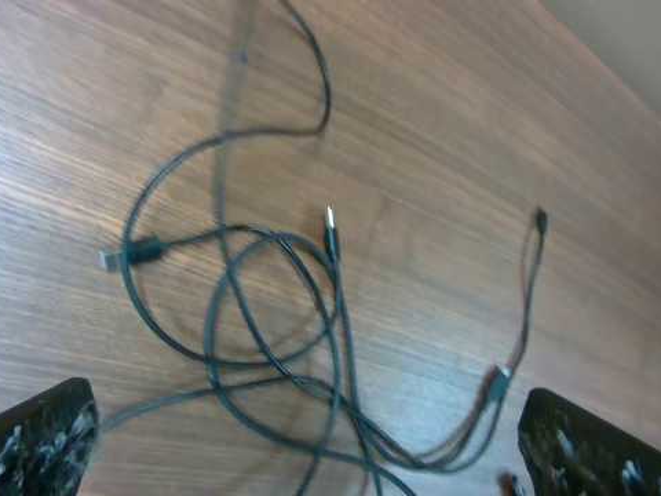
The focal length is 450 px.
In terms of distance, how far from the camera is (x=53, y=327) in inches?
8.40

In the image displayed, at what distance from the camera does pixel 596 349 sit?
44.4 centimetres

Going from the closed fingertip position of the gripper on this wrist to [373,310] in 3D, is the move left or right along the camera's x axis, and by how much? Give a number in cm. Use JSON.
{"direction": "right", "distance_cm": 3.4}

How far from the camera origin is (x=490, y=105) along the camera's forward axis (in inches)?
15.95

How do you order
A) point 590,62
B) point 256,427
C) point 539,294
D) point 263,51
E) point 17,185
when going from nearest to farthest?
1. point 17,185
2. point 256,427
3. point 263,51
4. point 539,294
5. point 590,62

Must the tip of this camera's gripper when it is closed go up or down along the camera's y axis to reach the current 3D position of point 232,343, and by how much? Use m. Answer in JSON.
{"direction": "down", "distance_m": 0.022}

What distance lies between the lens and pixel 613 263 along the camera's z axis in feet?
1.564

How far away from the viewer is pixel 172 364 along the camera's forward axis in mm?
240

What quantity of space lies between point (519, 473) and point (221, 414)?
0.263m

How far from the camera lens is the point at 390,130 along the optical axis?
13.43 inches

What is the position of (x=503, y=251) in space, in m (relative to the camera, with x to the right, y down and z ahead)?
(0.149, 0.003, 0.390)

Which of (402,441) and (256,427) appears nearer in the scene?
(256,427)

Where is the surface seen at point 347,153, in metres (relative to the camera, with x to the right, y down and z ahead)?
(0.012, -0.067, 0.318)

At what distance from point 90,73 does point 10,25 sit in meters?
0.041

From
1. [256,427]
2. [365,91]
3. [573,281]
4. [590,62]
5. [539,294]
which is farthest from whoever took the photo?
[590,62]

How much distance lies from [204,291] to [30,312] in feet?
0.280

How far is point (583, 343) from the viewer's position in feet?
1.420

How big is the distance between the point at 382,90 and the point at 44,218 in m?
0.245

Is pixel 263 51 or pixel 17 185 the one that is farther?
pixel 263 51

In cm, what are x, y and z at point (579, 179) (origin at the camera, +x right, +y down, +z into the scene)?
(25.4, -7.0, 46.3)

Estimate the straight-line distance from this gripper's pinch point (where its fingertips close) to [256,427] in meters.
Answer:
0.183

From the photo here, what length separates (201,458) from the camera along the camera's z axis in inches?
9.52

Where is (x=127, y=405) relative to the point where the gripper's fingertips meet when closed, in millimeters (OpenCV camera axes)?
(-101, 48, 131)

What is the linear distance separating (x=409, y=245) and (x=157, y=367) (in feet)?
0.635

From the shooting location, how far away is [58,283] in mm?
217

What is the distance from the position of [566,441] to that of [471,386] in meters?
0.289

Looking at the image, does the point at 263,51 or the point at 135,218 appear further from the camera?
the point at 263,51
